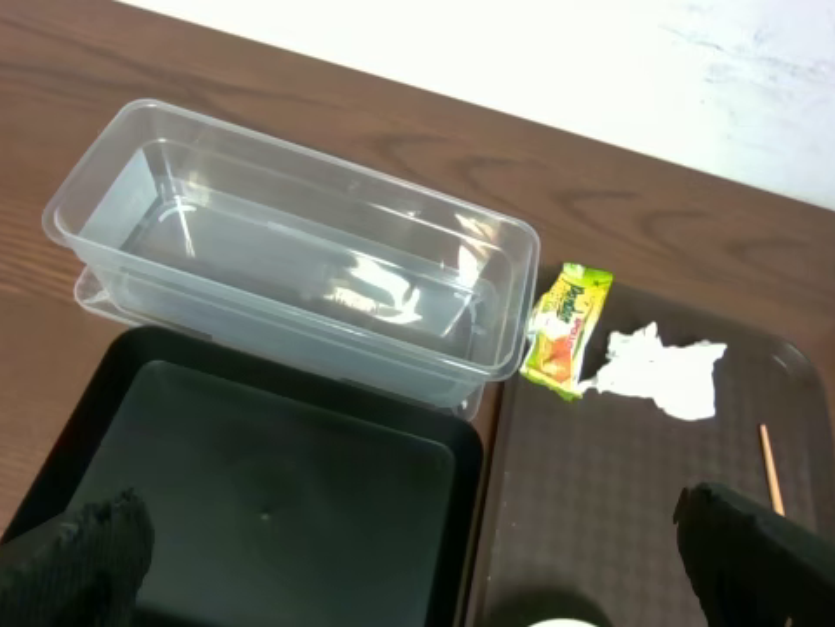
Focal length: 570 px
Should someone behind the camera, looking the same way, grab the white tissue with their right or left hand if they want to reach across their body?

left

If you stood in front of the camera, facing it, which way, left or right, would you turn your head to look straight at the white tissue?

left

